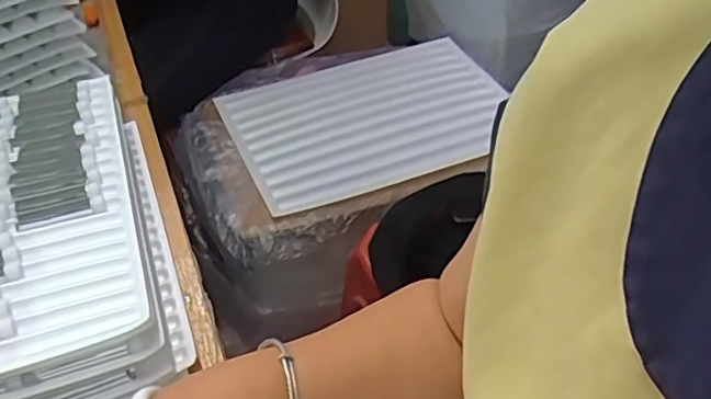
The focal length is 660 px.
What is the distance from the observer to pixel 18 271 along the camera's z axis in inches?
17.28

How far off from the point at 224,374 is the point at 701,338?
9.53 inches

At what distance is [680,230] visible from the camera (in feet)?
0.686

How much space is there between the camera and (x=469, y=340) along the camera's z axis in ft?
0.963

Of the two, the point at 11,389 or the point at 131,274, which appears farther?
the point at 131,274

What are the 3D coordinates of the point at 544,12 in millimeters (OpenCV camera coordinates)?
(513, -507, 1787)

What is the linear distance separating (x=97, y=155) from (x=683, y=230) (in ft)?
1.501

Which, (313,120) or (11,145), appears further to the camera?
(313,120)

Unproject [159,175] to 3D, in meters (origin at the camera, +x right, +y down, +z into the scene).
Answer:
(-0.191, -0.023, 0.644)

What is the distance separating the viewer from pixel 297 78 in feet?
3.875

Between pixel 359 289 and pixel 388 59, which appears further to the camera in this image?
pixel 388 59

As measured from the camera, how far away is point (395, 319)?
16.19 inches

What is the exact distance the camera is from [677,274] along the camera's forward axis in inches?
8.16

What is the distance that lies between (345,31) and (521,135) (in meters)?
1.786

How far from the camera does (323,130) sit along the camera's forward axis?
3.460ft

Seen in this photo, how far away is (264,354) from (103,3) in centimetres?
70.6

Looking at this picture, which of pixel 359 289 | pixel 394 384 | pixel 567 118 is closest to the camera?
pixel 567 118

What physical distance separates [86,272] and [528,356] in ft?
1.015

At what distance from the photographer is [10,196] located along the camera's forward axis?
0.495 meters

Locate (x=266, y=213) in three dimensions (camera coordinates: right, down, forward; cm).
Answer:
(-12.5, 1.9, 91.9)

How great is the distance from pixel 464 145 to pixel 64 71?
0.573 meters

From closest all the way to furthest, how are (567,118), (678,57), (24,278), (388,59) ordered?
(678,57)
(567,118)
(24,278)
(388,59)

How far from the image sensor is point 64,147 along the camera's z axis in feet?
1.756
